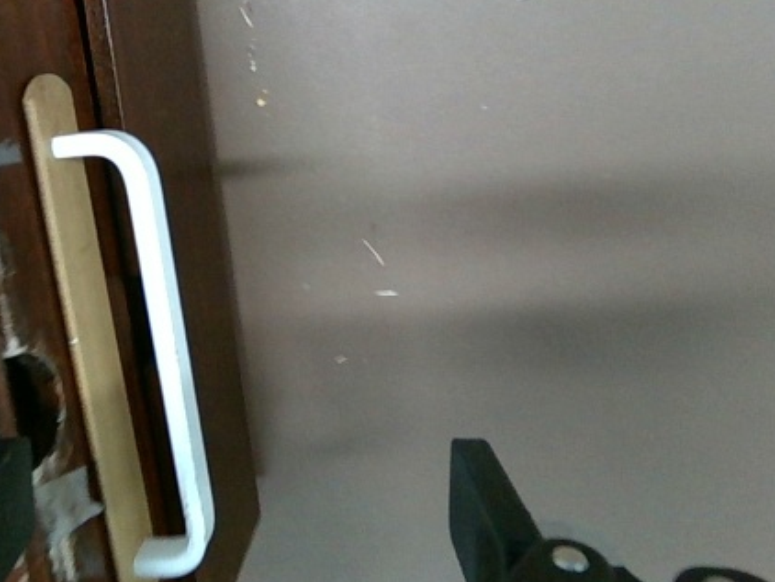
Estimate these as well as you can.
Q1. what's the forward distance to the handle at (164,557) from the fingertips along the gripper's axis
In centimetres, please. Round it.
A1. 8 cm

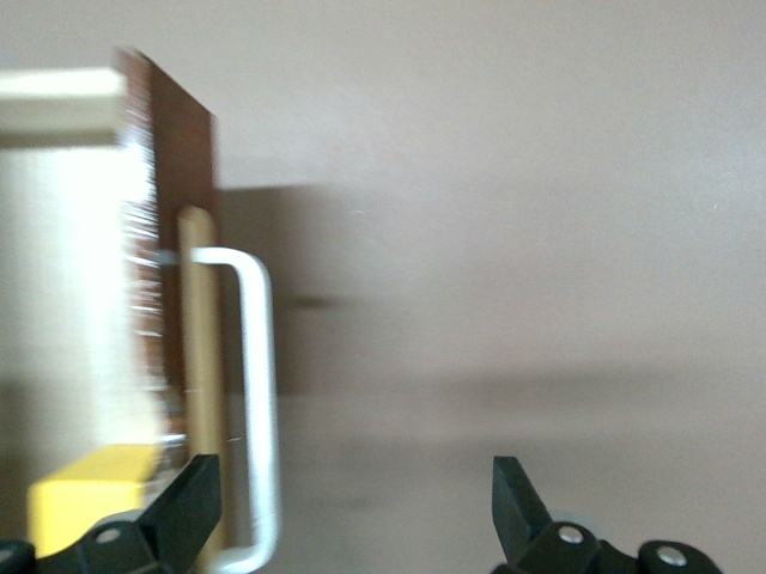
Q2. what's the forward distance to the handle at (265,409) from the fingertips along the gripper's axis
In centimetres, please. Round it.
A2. 7 cm

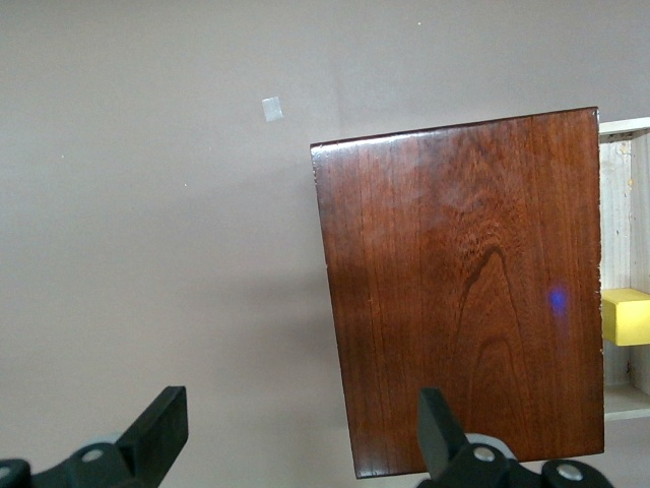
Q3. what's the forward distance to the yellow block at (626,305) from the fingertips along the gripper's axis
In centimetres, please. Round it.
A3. 25 cm

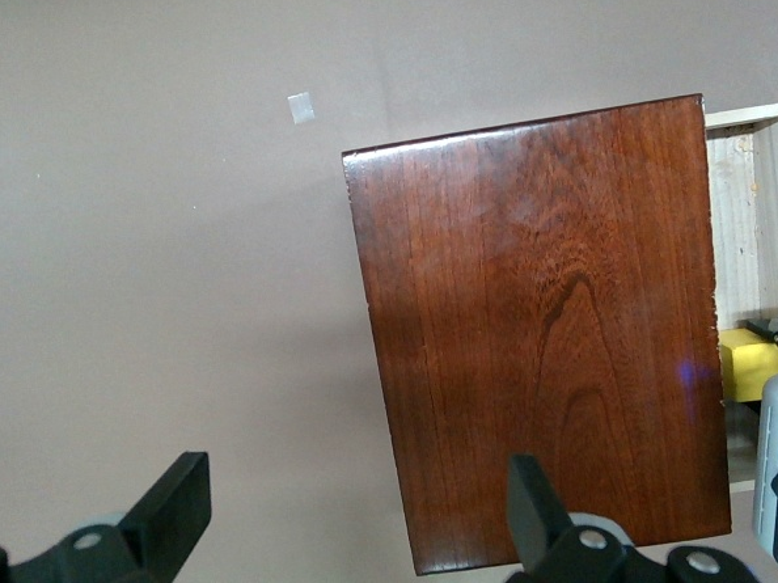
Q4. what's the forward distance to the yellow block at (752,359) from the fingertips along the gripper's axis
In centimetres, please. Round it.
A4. 25 cm

